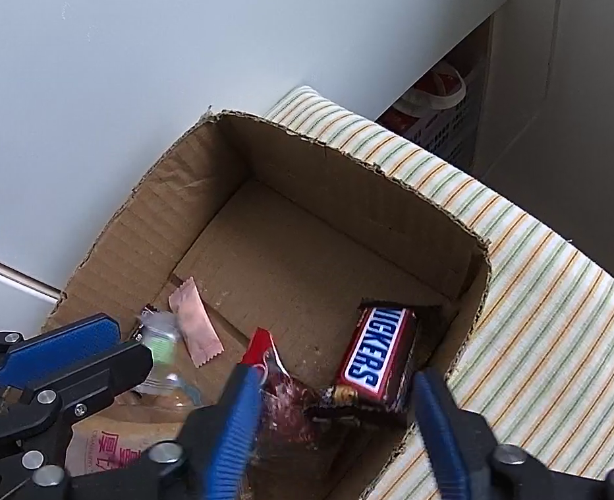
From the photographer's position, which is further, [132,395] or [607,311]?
[132,395]

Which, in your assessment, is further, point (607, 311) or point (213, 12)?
point (213, 12)

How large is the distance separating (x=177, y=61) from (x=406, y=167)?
0.482ft

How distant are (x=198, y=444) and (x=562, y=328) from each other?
0.174 metres

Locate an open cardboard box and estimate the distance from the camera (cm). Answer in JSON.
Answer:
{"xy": [120, 251], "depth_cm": 19.4}

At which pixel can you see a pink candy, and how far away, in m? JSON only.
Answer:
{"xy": [195, 328], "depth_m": 0.207}

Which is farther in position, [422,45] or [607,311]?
[422,45]

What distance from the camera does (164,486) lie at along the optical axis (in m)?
0.064

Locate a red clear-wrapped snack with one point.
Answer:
(264,357)

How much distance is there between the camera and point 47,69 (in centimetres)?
15.0

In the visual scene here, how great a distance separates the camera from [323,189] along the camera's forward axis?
19.7cm

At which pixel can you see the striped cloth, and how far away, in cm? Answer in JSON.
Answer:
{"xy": [594, 351], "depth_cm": 15.6}

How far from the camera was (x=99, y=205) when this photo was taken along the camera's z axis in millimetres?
219

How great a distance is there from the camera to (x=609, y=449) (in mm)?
134

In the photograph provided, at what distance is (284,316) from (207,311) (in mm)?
45

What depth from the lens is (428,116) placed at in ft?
1.795

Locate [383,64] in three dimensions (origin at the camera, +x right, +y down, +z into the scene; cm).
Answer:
(6.9, -17.5, 34.7)

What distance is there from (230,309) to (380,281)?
0.259 ft

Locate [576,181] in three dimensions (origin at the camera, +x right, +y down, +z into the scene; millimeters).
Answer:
(437, -119, 548)

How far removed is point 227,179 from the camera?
0.229 meters

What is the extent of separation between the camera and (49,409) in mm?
88
